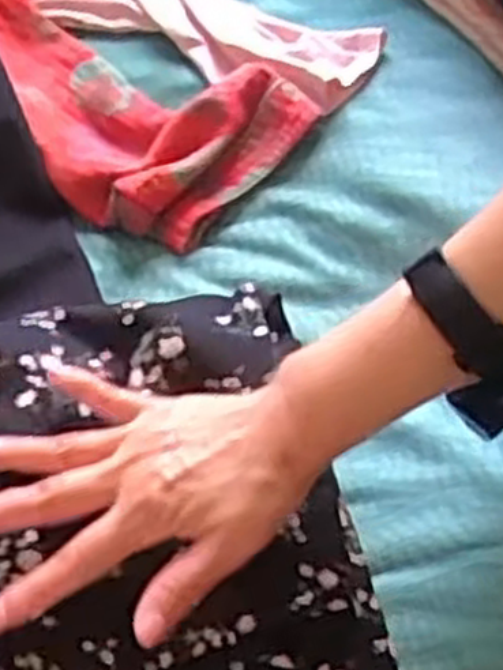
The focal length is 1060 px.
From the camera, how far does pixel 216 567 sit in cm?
48.2

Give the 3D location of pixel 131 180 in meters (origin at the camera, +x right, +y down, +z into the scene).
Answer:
(-0.073, -0.096, 0.668)

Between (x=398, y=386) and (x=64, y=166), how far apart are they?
1.062 ft

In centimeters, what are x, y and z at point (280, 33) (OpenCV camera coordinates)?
(2.1, -21.8, 76.1)

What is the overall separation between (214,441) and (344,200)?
0.231 metres

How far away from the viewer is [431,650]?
525 millimetres

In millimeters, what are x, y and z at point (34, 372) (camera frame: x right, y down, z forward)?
(-111, 19, 569)

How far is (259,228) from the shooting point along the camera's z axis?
2.207 feet

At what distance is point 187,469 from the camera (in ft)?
1.612

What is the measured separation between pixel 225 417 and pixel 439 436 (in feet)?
0.448

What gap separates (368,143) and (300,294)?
0.393 ft

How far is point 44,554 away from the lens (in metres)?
0.521

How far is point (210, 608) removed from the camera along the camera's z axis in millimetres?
504

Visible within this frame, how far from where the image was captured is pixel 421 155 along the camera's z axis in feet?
2.230

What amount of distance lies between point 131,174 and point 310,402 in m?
0.249

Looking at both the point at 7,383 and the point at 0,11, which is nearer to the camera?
the point at 7,383

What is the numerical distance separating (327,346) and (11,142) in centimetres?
34.3

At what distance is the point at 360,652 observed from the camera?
50.6 cm

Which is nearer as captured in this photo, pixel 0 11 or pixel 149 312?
pixel 149 312

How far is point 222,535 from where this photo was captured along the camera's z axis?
0.483m

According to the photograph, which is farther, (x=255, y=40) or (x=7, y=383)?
(x=255, y=40)
